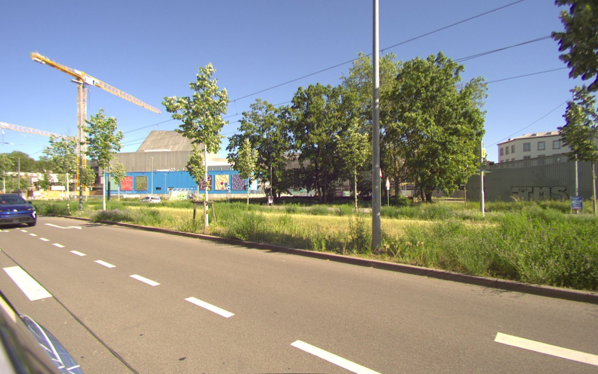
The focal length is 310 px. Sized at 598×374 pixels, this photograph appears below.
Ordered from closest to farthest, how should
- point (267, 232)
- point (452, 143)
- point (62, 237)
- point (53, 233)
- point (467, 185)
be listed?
1. point (267, 232)
2. point (62, 237)
3. point (53, 233)
4. point (452, 143)
5. point (467, 185)

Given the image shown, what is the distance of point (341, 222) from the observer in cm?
1368

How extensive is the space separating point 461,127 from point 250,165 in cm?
2079

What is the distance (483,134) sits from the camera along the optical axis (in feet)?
106

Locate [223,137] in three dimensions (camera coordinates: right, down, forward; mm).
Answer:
(-2756, -1845, 12144)

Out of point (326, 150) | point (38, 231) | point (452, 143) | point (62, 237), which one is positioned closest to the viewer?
point (62, 237)

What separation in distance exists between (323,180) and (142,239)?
32.1m

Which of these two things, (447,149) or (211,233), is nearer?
(211,233)

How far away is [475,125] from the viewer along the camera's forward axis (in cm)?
3126

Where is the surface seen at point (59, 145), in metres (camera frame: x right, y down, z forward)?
(-17.18, -2.89, 22.71)

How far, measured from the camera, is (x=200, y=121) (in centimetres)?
1178

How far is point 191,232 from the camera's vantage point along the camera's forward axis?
10370 millimetres

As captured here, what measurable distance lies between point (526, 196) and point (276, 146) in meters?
27.9

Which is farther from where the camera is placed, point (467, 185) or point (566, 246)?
point (467, 185)

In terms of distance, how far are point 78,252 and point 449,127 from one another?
32349mm

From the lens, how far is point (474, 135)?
3035 cm

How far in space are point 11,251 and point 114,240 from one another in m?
2.39

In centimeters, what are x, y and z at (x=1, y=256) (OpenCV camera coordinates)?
(-721, 168, 766)

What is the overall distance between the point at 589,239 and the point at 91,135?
20.9m

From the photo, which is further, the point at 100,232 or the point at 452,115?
the point at 452,115

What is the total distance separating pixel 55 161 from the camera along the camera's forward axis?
2194cm

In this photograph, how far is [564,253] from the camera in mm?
4541

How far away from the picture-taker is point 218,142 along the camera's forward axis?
12.0 meters
